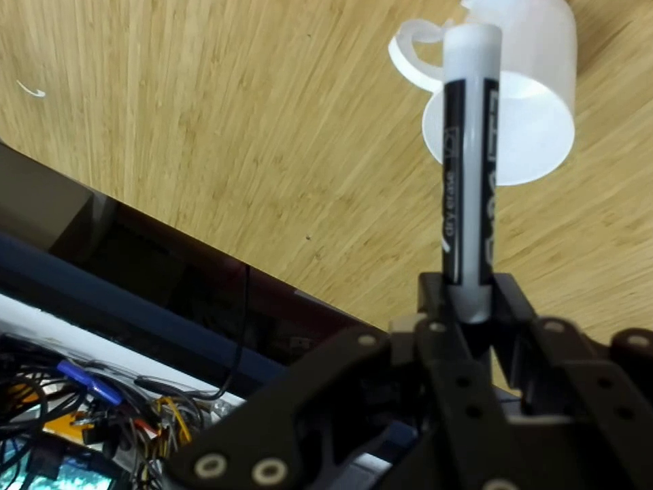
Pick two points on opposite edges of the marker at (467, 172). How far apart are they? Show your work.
Actual size ≈ 1.5 cm
Edges: (444, 172), (495, 173)
Size in pixels = √((495 − 444)² + (173 − 172)²) = 51 px
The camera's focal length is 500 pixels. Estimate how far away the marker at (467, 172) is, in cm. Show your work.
Distance = focal length × actual size ÷ size in pixels = 500 × 1.5 ÷ 51 = 14.7 cm
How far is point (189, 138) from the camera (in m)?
0.447
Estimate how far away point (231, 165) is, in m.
0.462
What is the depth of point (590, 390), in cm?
9.6
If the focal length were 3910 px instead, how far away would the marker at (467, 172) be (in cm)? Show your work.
Distance = focal length × actual size ÷ size in pixels = 3910 × 1.5 ÷ 51 = 115.0 cm
